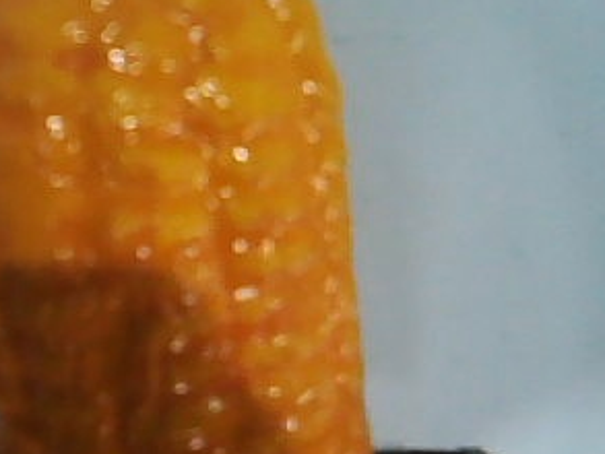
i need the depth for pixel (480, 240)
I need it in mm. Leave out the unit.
135

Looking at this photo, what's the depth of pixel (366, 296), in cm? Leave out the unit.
13.6

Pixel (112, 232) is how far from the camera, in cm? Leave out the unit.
8.0

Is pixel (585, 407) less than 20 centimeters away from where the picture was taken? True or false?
true

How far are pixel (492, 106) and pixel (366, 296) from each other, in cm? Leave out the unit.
2.9

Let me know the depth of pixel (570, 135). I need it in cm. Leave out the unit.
13.2

